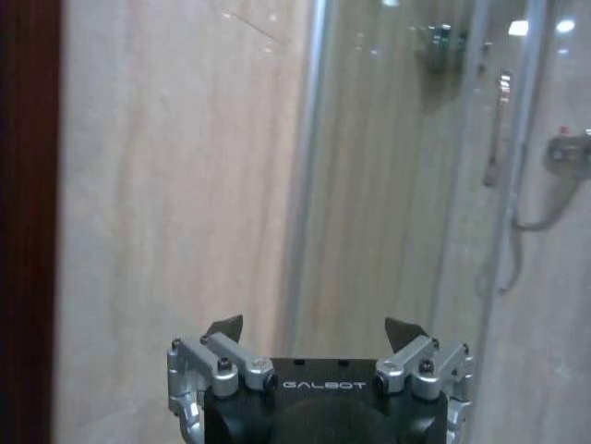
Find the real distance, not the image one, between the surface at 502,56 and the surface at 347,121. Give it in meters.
0.278 m
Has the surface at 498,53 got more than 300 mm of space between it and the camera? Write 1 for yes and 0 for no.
1
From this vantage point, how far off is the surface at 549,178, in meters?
1.119 m
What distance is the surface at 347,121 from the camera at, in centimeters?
59.8 cm
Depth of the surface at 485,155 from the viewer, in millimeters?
559 mm
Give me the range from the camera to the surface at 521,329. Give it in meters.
1.161 m
